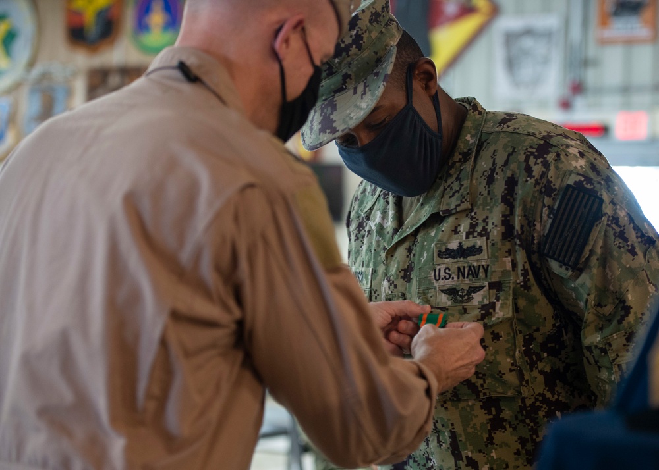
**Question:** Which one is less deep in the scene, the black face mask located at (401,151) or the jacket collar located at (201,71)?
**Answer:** jacket collar

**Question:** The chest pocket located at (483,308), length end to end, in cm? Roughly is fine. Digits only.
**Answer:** 17

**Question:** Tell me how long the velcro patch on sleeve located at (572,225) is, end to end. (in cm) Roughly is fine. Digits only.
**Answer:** 9

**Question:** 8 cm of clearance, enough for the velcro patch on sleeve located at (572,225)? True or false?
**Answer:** True

